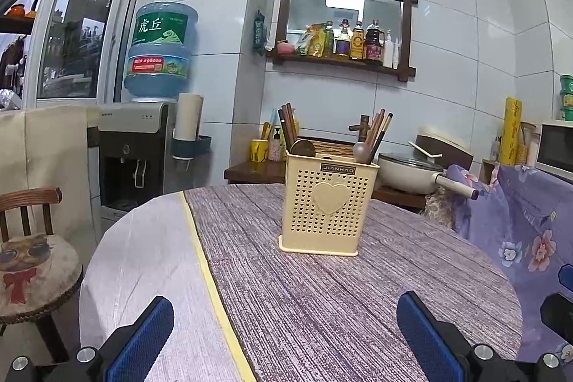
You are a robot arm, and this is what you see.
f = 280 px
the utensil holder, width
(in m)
0.13 metres.

